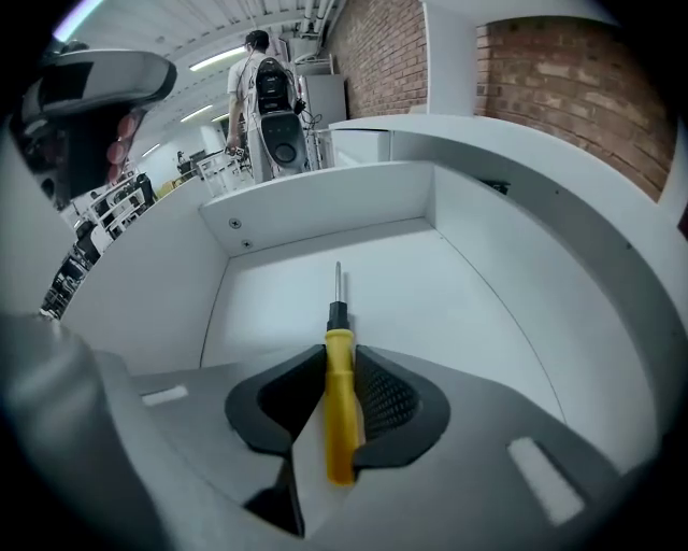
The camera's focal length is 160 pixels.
The estimated distance from the screwdriver seen at [340, 378] to the spot at pixel [404, 186] is 8.6 in.
Measured from the camera, the farther of the spot at pixel [490, 255] and the screwdriver seen at [340, 378] is the spot at pixel [490, 255].
From where the picture was taken, the spot at pixel [404, 186] is about 7.3 in away.
From the spot at pixel [370, 248] to the spot at pixel [479, 197] it is 5.1 in.
The distance of the spot at pixel [460, 362] from the spot at pixel [299, 316] is about 5.4 in.
The camera's distance to the spot at pixel [370, 248] comes out to 7.5 in.
Between the spot at pixel [479, 197] and the spot at pixel [471, 362], the one more in the foreground is the spot at pixel [471, 362].
